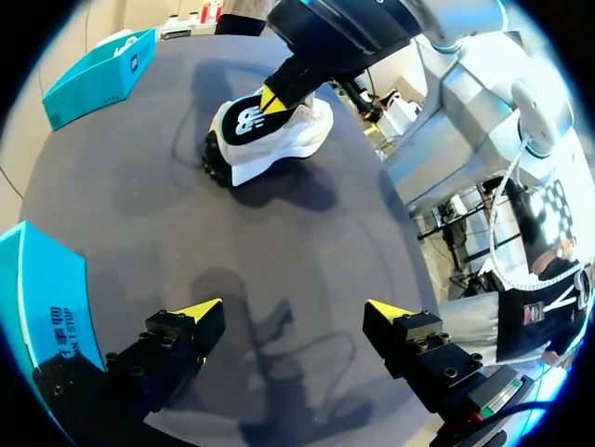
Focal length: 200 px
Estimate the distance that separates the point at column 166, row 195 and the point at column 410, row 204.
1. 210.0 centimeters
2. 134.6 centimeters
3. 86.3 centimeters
3

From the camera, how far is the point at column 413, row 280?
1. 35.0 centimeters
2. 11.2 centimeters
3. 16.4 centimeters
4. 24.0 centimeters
1

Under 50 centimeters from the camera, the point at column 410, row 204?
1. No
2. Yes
1

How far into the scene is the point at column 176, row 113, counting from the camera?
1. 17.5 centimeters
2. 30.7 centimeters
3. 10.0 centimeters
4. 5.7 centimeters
2

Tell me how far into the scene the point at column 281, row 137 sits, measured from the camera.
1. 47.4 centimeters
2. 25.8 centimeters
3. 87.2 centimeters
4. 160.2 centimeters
2

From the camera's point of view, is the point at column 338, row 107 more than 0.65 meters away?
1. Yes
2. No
2

